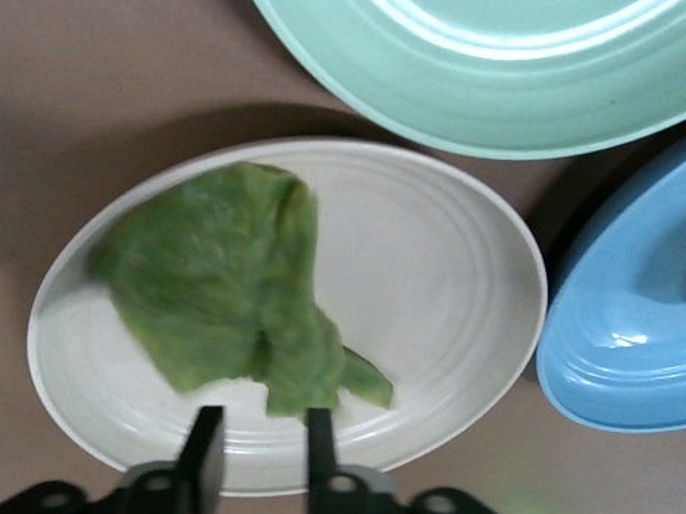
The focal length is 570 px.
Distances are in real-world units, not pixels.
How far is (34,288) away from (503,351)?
0.190m

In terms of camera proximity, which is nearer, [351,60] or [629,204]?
[351,60]

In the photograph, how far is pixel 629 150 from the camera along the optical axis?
21.8cm

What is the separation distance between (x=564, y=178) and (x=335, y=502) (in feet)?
0.515

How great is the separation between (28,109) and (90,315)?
0.076m

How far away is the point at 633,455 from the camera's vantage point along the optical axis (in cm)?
37.9

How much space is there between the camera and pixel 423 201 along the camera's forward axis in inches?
7.91

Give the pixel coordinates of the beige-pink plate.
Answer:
[442,266]

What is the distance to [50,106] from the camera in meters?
0.164

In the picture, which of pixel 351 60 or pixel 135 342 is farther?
pixel 135 342

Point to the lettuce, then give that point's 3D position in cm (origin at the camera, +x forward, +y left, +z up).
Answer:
[234,281], at (19.5, 3.8, -0.8)

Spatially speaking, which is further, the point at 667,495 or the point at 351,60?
the point at 667,495

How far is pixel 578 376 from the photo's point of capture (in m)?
0.287

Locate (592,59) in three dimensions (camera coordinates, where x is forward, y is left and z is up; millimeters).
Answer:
(179, -76, 61)

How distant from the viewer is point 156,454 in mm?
253

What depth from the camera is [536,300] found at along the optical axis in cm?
22.3

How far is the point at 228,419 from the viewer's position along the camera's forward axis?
261 mm

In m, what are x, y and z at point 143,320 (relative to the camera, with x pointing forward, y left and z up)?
(0.205, 0.074, -0.023)

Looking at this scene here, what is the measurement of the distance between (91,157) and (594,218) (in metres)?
0.182
